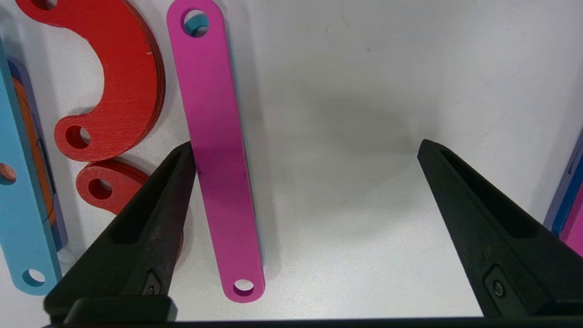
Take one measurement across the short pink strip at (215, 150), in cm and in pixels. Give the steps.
Actual size ≈ 2.0 cm
Edges: (193, 155), (243, 144)
Apparent size = √((243 - 193)² + (155 - 144)²) = 51 px
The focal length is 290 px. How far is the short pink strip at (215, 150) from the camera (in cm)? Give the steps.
Depth = focal length · actual size / apparent size = 290 · 2.0 / 51 = 11.4 cm
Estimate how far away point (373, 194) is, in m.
0.134
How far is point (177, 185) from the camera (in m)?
0.097
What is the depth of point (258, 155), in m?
0.128
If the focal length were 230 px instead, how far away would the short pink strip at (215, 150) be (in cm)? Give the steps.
Depth = focal length · actual size / apparent size = 230 · 2.0 / 51 = 9.0 cm
